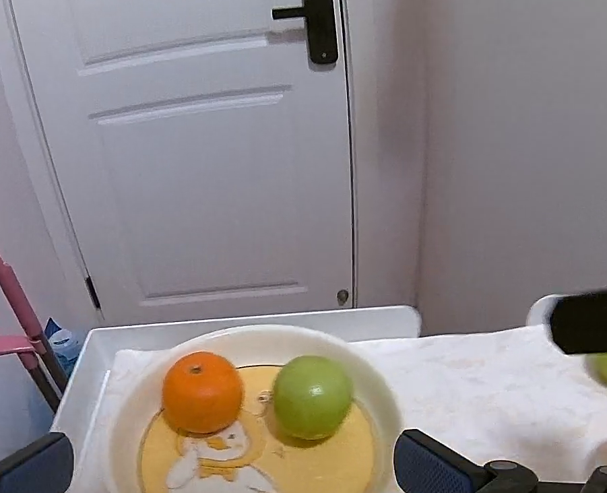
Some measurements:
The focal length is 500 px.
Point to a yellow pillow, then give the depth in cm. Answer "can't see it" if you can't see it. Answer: can't see it
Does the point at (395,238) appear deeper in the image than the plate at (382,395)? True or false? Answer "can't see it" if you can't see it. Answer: True.
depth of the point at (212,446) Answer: 31.8 centimeters.
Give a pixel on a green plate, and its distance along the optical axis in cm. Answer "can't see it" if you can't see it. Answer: can't see it
